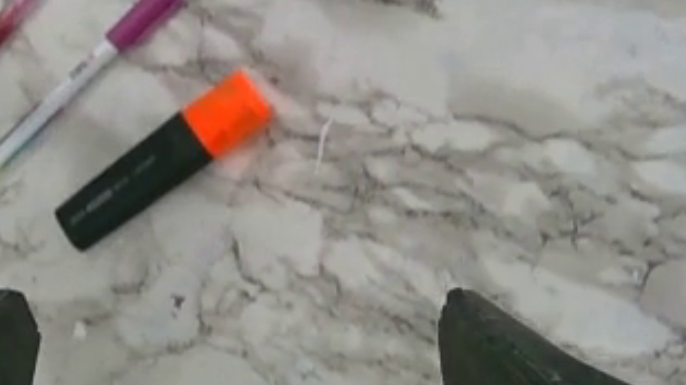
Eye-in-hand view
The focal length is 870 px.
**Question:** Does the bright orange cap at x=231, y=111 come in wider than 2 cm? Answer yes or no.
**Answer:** yes

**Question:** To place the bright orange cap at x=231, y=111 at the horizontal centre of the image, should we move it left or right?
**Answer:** right

